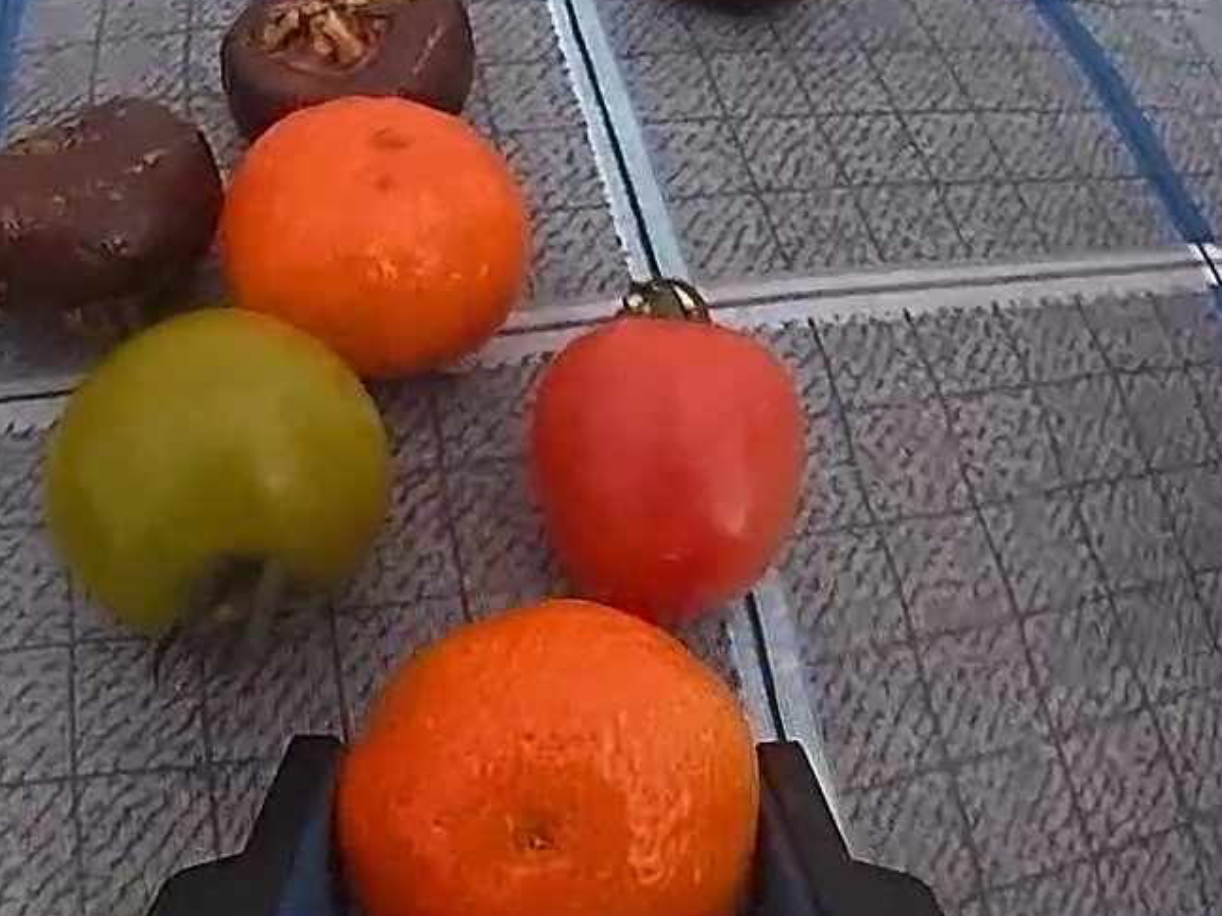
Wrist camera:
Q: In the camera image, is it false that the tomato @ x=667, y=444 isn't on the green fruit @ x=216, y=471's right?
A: yes
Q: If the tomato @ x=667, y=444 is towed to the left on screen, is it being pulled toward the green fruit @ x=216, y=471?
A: yes
